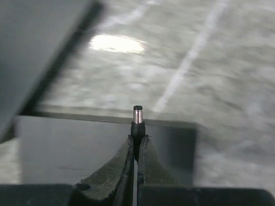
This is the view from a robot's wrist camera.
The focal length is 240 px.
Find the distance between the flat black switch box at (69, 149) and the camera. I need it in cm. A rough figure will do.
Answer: 21
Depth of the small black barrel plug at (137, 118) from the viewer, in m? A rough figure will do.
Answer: 0.14
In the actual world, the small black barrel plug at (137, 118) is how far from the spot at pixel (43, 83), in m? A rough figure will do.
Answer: 0.14
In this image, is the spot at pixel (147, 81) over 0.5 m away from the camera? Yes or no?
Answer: no
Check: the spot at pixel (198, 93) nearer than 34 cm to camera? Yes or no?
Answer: yes
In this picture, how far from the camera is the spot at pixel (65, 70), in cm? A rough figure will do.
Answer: 23
